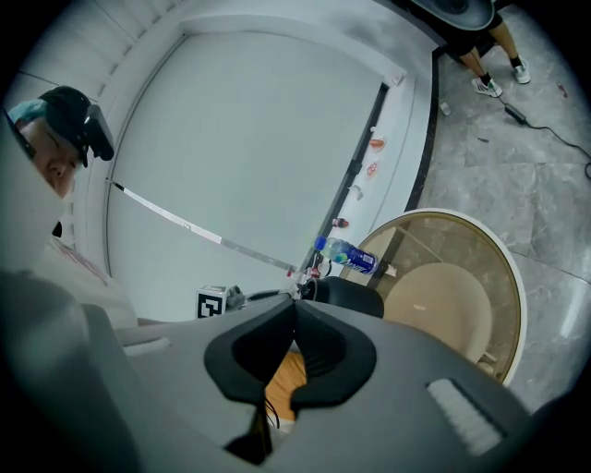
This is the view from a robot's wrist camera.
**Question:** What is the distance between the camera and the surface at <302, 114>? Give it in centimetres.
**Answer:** ~76.0 centimetres

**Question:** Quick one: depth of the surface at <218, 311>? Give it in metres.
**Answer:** ~0.218 metres

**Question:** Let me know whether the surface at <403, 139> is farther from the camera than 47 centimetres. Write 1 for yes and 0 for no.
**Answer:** 1

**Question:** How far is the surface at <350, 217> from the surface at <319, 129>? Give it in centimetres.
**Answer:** ~60.9 centimetres

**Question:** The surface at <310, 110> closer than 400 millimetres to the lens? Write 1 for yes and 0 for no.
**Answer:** 0

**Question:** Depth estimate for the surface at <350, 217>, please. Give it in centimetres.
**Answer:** ~81.3 centimetres

